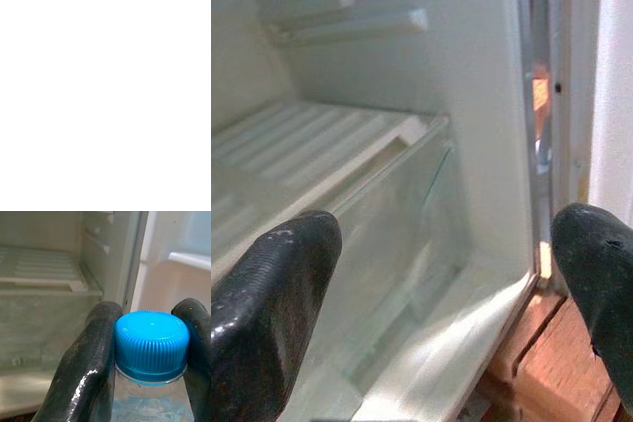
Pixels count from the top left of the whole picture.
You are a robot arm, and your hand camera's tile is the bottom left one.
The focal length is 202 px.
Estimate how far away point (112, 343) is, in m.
0.070
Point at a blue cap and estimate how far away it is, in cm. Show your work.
Pixel: (151, 345)
Edge pixels: (115, 345), (187, 348)
Size in pixels = √((187 - 115)² + (348 - 345)²) = 72 px
True size ≈ 2.5 cm
Distance = focal length · true size / size in pixels = 202 · 2.5 / 72 = 7.0 cm
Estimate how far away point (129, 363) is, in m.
0.069
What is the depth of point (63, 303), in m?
0.426
